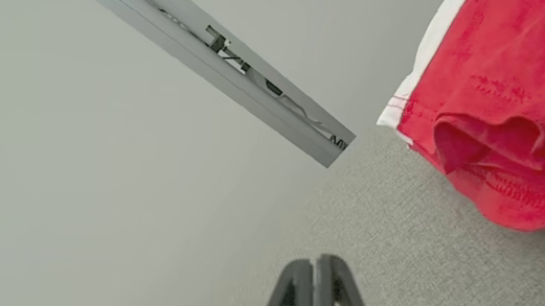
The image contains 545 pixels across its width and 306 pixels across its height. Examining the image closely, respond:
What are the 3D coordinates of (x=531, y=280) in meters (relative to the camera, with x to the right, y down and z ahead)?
(0.102, 0.050, 0.193)

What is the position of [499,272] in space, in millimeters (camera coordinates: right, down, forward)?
(96, 50, 209)

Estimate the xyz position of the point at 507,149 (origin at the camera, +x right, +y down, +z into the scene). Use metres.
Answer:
(0.081, -0.001, 0.174)

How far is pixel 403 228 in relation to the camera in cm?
28.7

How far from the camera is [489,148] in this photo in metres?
0.20

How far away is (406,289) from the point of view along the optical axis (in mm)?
251

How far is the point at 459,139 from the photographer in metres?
0.20

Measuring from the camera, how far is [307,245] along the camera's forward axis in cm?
37.7

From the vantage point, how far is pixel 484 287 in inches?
8.32

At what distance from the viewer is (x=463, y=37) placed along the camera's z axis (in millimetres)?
231

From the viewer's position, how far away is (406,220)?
0.29m

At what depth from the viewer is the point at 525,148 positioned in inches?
6.79
